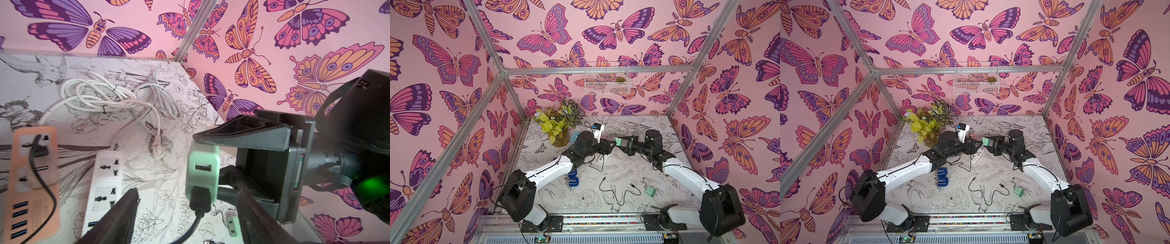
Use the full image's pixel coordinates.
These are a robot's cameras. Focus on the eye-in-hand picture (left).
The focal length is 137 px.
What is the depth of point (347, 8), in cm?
37.7
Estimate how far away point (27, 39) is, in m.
0.32
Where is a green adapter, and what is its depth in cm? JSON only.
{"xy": [202, 168], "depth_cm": 10.5}
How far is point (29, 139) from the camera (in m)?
0.22
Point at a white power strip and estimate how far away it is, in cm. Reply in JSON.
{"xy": [105, 186], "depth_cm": 23.8}
